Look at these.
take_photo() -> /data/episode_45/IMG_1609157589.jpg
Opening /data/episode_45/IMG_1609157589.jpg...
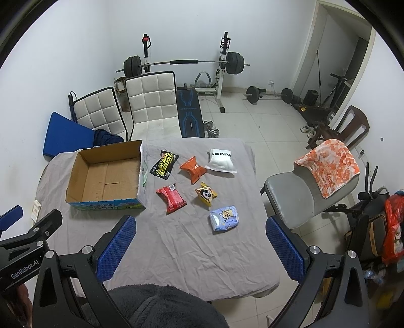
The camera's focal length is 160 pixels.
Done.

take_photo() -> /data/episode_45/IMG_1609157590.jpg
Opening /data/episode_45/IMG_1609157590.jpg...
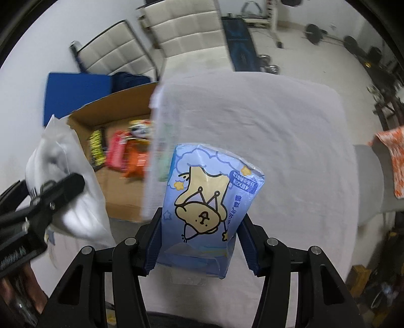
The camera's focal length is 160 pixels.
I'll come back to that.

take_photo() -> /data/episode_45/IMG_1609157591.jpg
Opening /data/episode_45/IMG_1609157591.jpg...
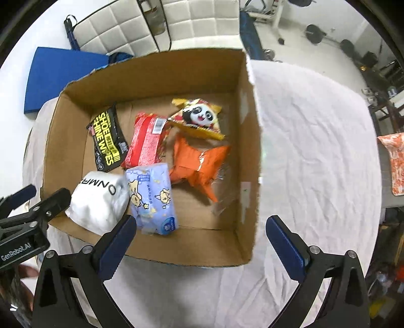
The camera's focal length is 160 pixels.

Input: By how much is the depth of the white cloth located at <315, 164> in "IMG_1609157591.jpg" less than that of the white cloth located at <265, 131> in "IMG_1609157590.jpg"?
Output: 6.9 centimeters
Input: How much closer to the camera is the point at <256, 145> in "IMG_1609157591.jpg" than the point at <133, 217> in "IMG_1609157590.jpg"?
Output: 18.3 centimeters
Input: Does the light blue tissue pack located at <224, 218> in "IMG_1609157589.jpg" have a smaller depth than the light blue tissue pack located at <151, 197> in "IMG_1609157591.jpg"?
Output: No
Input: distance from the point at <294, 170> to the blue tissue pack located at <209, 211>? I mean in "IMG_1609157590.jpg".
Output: Approx. 26.6 centimeters
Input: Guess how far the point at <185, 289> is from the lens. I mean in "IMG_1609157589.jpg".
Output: Approx. 39.9 centimeters
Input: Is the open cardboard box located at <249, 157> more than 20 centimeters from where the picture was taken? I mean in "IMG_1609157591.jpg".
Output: No
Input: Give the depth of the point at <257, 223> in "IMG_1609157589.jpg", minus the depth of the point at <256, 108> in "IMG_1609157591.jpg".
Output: 39.1 centimeters
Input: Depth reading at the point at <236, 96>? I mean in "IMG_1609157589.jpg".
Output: Approx. 229.2 centimeters
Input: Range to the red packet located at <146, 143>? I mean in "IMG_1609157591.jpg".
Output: Approx. 22.3 centimeters
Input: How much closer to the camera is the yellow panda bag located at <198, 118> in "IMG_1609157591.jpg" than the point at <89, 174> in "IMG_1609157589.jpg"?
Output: 40.6 centimeters
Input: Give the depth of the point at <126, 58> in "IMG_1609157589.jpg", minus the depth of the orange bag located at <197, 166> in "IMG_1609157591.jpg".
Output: 129.3 centimeters
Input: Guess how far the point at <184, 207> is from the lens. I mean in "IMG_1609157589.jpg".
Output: Approx. 55.4 centimeters
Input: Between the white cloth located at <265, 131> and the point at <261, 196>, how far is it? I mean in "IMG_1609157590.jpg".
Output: Approx. 13.6 centimeters
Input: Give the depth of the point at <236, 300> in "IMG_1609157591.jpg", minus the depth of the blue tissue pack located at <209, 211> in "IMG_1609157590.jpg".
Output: 12.4 centimeters
